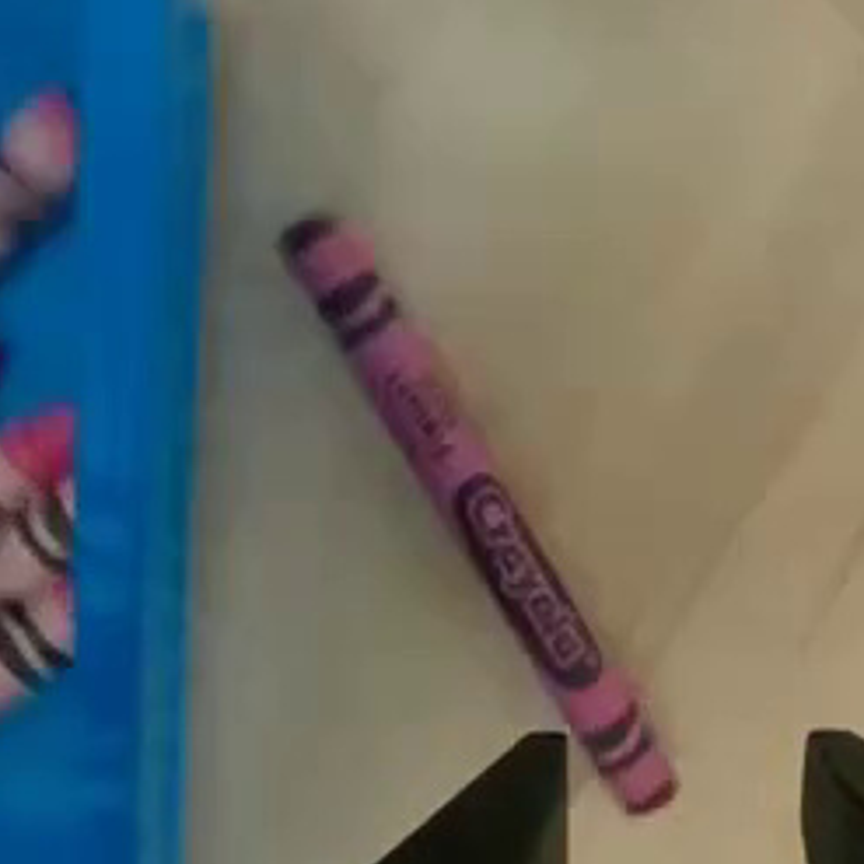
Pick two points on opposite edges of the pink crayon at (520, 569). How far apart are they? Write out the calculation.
True span ≈ 8.3 cm
Endpoints: (309, 217), (660, 802)
Span in pixels = √((660 - 309)² + (802 - 217)²) = 682 px
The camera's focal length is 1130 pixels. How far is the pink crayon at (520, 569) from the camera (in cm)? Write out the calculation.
Depth = focal length × true span / span in pixels = 1130 × 8.3 / 682 = 13.8 cm
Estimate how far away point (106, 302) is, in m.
0.125
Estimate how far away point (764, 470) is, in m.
0.141
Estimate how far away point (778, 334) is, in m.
0.137
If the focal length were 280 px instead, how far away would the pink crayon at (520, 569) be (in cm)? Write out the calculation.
Depth = focal length × true span / span in pixels = 280 × 8.3 / 682 = 3.4 cm
